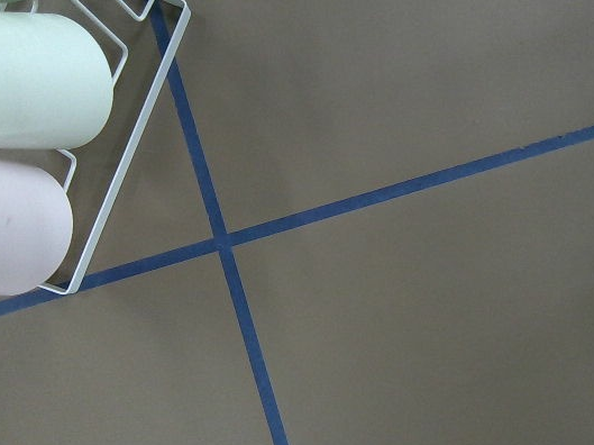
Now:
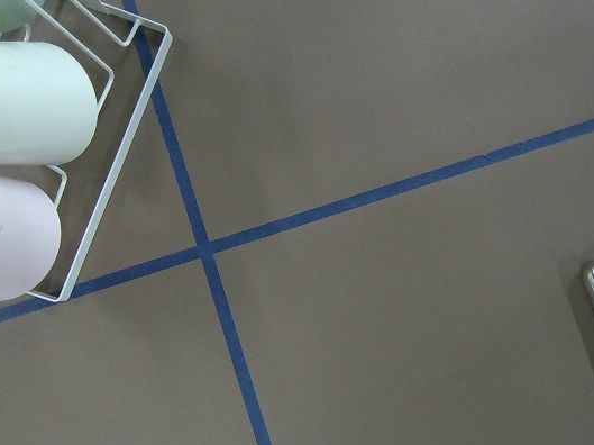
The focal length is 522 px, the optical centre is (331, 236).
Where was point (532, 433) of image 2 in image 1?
[563, 442]
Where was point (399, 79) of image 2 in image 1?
[433, 64]
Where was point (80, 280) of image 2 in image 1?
[89, 271]
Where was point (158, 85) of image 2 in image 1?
[175, 65]
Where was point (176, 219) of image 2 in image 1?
[193, 209]
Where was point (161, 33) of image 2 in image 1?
[178, 7]
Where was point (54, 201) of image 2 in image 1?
[63, 188]
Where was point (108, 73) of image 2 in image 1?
[121, 49]
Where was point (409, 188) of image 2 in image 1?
[440, 181]
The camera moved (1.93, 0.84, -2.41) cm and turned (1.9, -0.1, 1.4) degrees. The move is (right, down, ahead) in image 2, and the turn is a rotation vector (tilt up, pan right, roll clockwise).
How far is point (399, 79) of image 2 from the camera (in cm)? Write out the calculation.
In image 1: (433, 64)
Lens distortion: small
Without the rotation = (433, 64) rotated by (-1.9, 0.1, -1.4) degrees = (429, 81)
Parallax in x = 429 - 399 = 30 px
Pixels from centre = 429 - 331 = 98 px
Depth = (focal length * move right - pixels from centre * move ahead) / parallax = (522 * 1.93 - 98 * (-2.41)) / 30 = (1007.46 - (-236.18)) / 30 = 1243.64 / 30 = 41.5 cm
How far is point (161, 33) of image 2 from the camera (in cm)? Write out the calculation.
In image 1: (178, 7)
Lens distortion: small
Without the rotation = (178, 7) rotated by (-1.9, 0.1, -1.4) degrees = (176, 31)
Parallax in x = 176 - 161 = 15 px
Pixels from centre = 176 - 331 = -155 px
Depth = (focal length * move right - pixels from centre * move ahead) / parallax = (522 * 1.93 - (-155) * (-2.41)) / 15 = (1007.46 - 373.55) / 15 = 633.91 / 15 = 42.3 cm
